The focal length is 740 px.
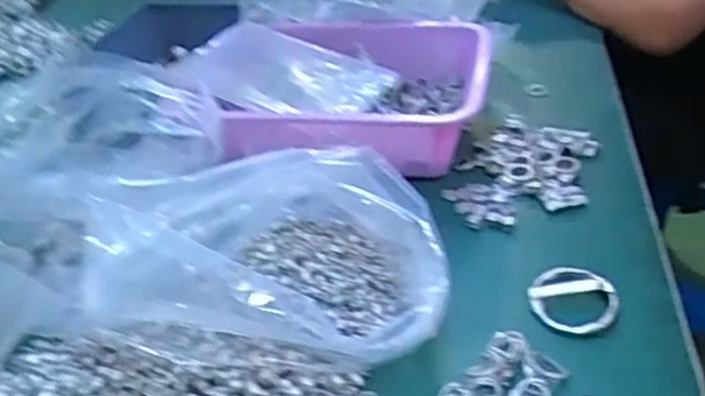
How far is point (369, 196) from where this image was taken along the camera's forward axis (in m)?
0.513

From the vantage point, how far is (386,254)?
1.862ft

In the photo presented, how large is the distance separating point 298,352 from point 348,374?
0.036 metres

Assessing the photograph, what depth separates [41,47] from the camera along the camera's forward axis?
3.303 ft

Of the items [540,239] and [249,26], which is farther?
[249,26]

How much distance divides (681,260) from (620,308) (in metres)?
1.033

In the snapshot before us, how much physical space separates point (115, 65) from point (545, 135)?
0.403 metres

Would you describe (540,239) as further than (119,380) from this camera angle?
Yes

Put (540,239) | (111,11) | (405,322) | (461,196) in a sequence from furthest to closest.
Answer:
(111,11) → (461,196) → (540,239) → (405,322)

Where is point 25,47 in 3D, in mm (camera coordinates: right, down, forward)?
(-452, -208, 1019)

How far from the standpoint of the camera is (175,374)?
1.601 ft

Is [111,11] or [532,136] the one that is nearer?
[532,136]

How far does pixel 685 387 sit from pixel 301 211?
299mm

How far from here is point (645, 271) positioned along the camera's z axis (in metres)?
0.549

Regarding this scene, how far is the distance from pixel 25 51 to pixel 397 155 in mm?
616

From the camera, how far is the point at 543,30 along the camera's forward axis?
0.891m

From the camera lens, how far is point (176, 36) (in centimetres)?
96.0

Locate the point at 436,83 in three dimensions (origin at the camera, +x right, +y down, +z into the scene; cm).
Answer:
(9.0, -12.3, 79.2)

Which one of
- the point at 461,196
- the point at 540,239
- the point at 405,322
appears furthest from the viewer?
the point at 461,196

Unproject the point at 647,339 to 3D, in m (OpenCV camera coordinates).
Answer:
(0.201, 0.096, 0.502)

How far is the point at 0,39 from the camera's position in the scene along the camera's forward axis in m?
1.044

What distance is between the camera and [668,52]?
2.864ft

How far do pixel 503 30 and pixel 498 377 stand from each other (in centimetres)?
48.8
